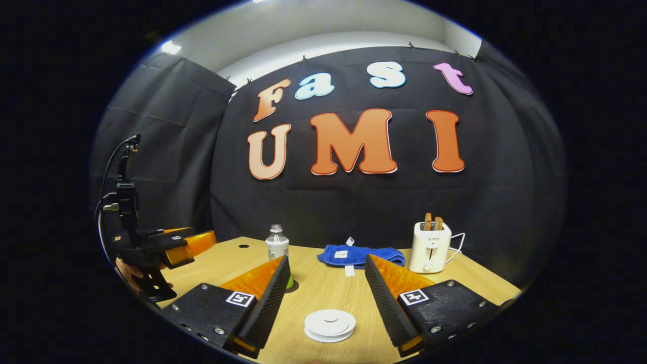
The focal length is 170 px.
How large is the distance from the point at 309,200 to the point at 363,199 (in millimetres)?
228

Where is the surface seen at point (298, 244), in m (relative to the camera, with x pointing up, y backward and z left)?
(-0.303, -0.696, 0.119)

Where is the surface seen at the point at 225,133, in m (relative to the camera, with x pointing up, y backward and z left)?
(0.432, -0.939, 0.707)

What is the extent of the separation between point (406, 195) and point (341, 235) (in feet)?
1.044

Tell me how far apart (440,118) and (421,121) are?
91 mm

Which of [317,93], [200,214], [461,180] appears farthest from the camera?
[200,214]

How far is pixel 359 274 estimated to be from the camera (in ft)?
1.371

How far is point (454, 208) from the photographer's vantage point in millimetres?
470

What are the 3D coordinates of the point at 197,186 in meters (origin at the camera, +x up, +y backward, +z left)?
(-0.002, -0.811, 0.827)

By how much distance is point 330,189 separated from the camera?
652 mm

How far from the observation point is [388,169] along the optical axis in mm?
569

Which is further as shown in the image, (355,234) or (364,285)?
(355,234)

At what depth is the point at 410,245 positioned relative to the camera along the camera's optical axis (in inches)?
21.45

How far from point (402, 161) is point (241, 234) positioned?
915 millimetres

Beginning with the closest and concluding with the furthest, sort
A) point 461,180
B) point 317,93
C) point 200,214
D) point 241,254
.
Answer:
1. point 461,180
2. point 241,254
3. point 317,93
4. point 200,214

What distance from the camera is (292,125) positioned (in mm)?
745

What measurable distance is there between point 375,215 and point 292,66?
48.45 inches

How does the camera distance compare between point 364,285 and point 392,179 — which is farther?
point 392,179

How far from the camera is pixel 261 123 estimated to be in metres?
0.839

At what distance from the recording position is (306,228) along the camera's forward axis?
68.7 cm

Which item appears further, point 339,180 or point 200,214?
point 200,214

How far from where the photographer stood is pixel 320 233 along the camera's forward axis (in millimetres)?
668

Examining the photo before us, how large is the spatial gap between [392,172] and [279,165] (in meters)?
0.501
